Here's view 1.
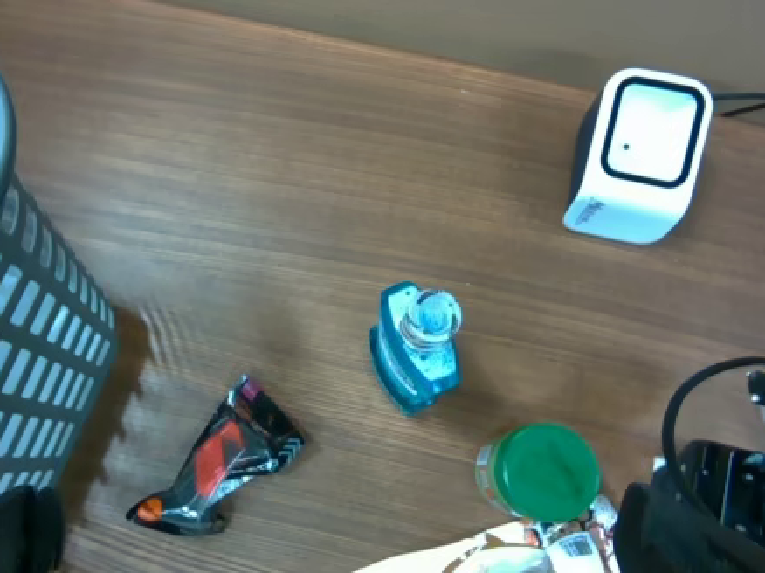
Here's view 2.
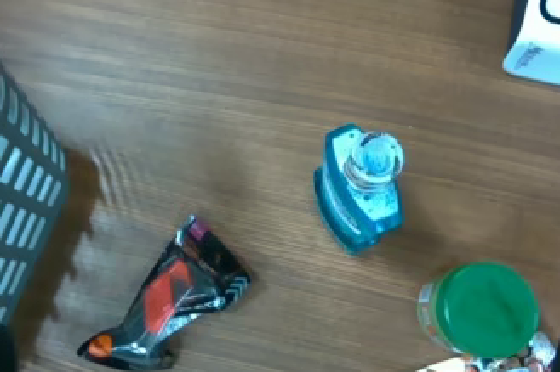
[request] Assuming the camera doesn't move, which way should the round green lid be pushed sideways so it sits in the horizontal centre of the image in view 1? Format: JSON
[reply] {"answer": "left"}
